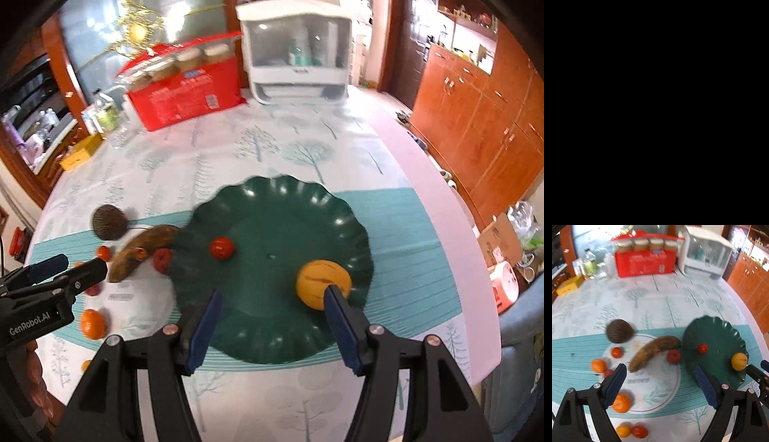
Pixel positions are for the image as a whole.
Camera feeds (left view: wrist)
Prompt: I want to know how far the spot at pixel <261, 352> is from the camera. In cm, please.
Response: 18.1 centimeters

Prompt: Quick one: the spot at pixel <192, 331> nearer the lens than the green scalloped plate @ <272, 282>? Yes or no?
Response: yes

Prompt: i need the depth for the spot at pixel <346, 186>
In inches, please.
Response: 12.3 inches

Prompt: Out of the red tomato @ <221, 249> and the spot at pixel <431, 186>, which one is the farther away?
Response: the spot at pixel <431, 186>

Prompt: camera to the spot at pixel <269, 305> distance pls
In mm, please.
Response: 220 millimeters

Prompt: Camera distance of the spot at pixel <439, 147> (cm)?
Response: 130.8 centimeters

